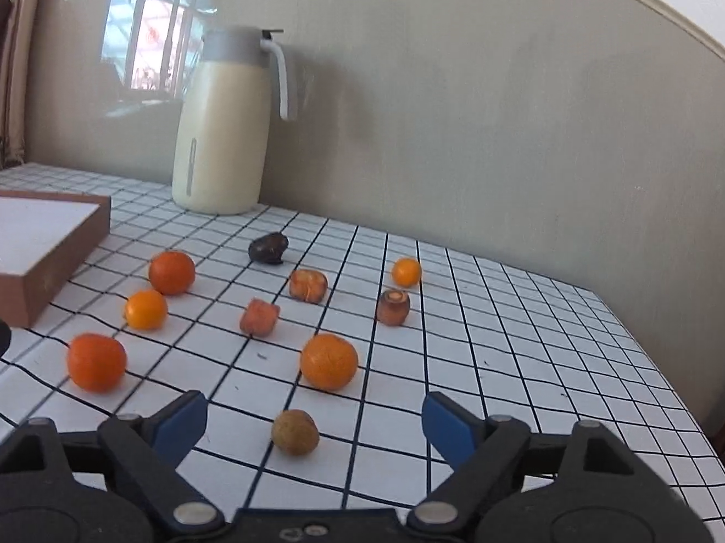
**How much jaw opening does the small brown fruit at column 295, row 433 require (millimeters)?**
27 mm

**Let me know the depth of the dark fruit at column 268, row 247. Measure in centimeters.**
42.7 cm

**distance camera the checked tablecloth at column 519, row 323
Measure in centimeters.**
42.8 cm

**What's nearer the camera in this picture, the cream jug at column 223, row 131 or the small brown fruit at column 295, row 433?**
The small brown fruit

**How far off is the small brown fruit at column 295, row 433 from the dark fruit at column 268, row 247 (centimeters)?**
25.4 cm

